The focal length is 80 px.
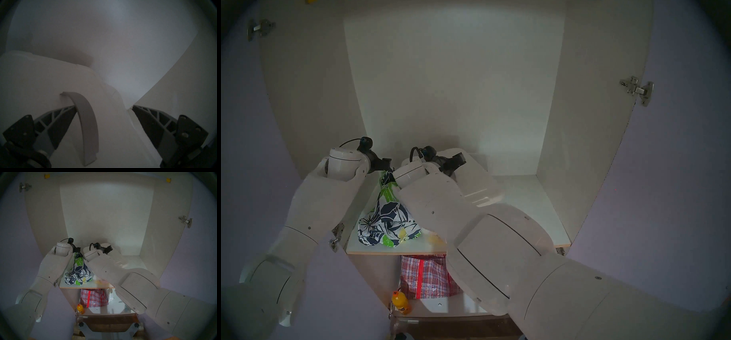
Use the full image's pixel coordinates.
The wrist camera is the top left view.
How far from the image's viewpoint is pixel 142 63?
1.555ft

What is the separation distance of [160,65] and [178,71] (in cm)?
13.1

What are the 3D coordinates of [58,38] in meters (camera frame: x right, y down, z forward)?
(-0.217, -0.197, 0.337)

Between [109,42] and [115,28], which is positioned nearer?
[115,28]

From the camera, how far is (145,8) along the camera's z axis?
30.0cm

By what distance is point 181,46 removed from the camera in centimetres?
42.5

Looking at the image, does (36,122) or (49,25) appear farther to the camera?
(49,25)

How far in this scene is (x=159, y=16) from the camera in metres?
0.32

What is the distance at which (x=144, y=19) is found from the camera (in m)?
0.33

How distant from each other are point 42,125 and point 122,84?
1.697 feet

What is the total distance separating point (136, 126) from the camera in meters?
0.60

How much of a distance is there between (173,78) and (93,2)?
1.984ft

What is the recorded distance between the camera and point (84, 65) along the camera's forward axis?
1.421ft

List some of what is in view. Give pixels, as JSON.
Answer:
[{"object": "grey handle", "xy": [86, 123]}]

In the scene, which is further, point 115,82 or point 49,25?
point 115,82

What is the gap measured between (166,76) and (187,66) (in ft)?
0.48

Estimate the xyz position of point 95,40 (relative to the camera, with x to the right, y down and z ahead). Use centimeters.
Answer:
(-5.6, -19.6, 36.7)

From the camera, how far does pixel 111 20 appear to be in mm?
324
